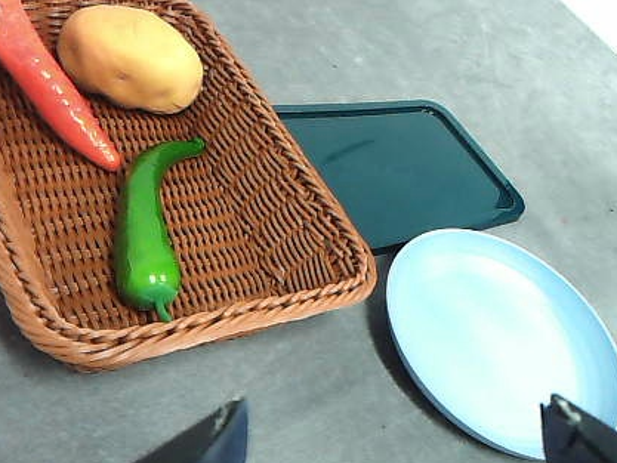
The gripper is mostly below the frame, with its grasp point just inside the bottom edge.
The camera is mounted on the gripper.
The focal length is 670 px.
(1) Work out how the tool tip must move in its own frame to touch the orange carrot seen at column 31, row 53. In centimetres, please.
Solution: left 21.4, up 5.9 and forward 31.1
(2) What's the camera depth reading for the brown wicker basket seen at column 2, row 246? In centimetres, please. Number only.
Solution: 30.1
(3) Determine if the green pepper seen at column 145, row 231 is positioned left of the end effector. Answer yes or no.
Solution: Yes.
(4) Specify the displacement of the fingertips to the potato seen at column 130, row 58, resolved along the gripper's left-right, up-down and forward-back axes. In centimetres, please.
Solution: left 17.1, up 5.5 and forward 34.9
(5) How much more forward travel do the fingers need to be level with the green pepper seen at column 145, row 231? In centimetres, please. Number only.
Solution: 25.3
(6) Figure out whether the brown wicker basket seen at column 2, row 246 lies left or right of the hand.
Solution: left
